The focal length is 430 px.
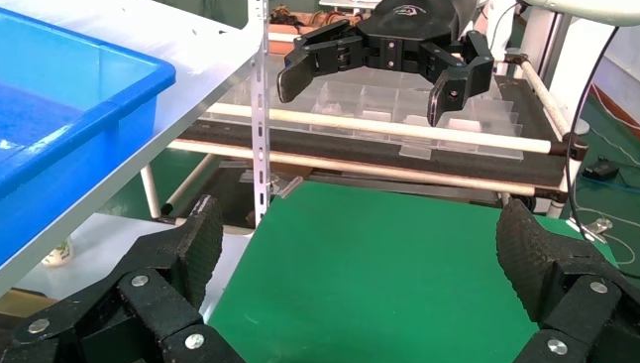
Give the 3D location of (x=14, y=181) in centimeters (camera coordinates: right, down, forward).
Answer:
(-16.5, 0.0, 23.8)

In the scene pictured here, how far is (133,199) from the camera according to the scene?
6.552ft

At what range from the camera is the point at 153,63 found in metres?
0.363

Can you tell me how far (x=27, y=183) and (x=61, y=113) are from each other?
5.97 inches

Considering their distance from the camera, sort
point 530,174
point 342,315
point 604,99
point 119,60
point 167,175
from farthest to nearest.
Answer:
point 604,99, point 167,175, point 530,174, point 342,315, point 119,60

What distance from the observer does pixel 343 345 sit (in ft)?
1.820

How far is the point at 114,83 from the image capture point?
1.228 ft

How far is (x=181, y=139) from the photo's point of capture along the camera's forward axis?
1.095 metres

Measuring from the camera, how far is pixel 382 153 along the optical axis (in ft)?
3.448

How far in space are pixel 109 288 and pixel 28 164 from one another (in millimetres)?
176

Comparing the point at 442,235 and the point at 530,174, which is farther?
the point at 530,174

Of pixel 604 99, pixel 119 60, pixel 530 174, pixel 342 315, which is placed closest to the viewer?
pixel 119 60

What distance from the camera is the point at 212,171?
1.817 metres

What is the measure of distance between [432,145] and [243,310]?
0.641 m

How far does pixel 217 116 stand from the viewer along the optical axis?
113.7 cm

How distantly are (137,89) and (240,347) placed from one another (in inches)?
13.91

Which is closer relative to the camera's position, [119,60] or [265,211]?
[119,60]

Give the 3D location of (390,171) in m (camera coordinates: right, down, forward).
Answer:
(0.171, -0.025, 1.030)

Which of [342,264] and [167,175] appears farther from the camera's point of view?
[167,175]

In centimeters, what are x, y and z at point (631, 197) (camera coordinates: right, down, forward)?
(175.7, 9.2, 233.5)

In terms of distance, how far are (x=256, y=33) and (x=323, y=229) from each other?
33.8 cm

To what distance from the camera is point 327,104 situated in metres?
1.185

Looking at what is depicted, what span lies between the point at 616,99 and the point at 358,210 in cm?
331.3
